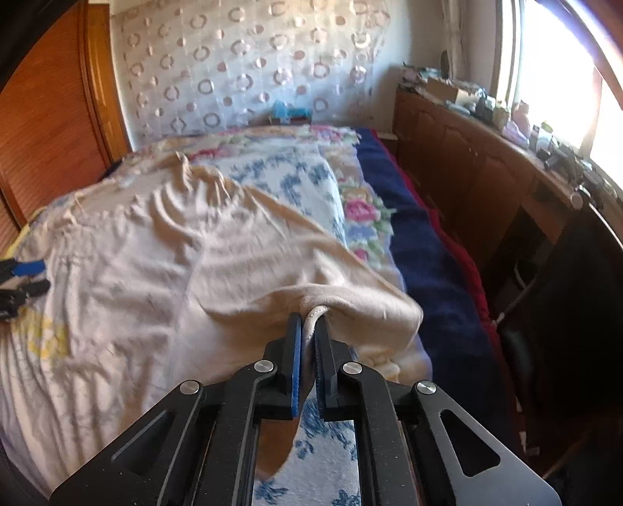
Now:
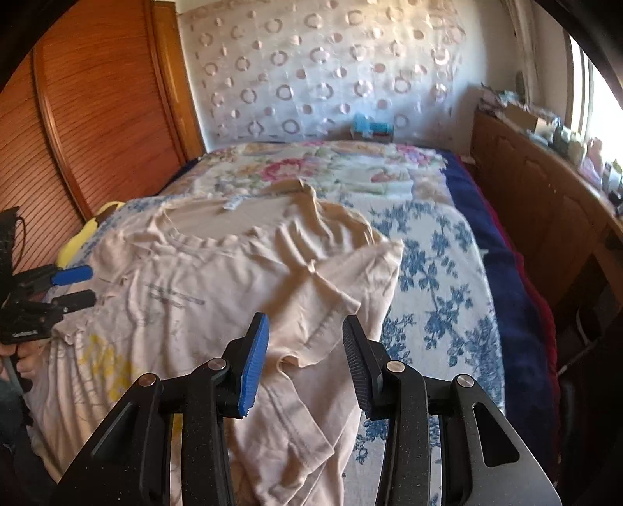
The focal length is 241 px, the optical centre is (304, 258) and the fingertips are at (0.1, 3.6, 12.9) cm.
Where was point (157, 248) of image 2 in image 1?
[69, 228]
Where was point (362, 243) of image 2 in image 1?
[213, 192]
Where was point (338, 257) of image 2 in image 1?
[193, 206]
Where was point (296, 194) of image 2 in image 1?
[174, 165]
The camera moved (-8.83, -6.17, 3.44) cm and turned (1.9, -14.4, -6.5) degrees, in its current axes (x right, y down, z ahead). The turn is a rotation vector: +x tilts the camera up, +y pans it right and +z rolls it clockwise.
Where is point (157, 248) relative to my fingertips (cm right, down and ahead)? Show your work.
Same point in image 1: (69, 228)
Lens distortion: too large to triangulate
Estimated depth ≈ 28.6 cm
Right of the camera ≈ -20.1 cm
Down from the camera ≈ -1.3 cm
Offset = (right, down, depth) - fingertips = (-20.1, -1.3, 28.6) - (0.1, 3.6, 12.9) = (-20.2, -4.9, 15.7) cm
Between the fingers? no
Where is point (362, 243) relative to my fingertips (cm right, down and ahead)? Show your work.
Same point in image 1: (213, 192)
Lens distortion: too large to triangulate
Estimated depth ≈ 24.0 cm
Right of the camera = (x - centre x) * depth / focal length = (362 - 304) * 24.0 / 241 = 5.8 cm
Down from the camera = (y - centre y) * depth / focal length = (243 - 258) * 24.0 / 241 = -1.5 cm
Offset = (right, down, depth) - fingertips = (5.8, -1.5, 24.0) - (0.1, 3.6, 12.9) = (5.7, -5.1, 11.1) cm
Between the fingers? no
